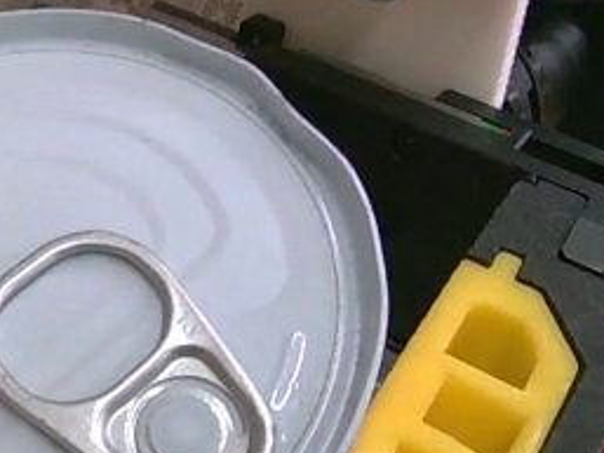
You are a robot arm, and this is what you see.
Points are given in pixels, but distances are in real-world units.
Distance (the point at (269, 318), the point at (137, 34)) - 3.8 cm
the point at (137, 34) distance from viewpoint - 10.5 cm
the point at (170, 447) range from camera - 8.2 cm
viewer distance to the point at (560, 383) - 11.9 cm
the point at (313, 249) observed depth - 9.7 cm
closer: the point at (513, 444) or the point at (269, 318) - The point at (269, 318)
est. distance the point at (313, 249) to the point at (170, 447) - 2.6 cm
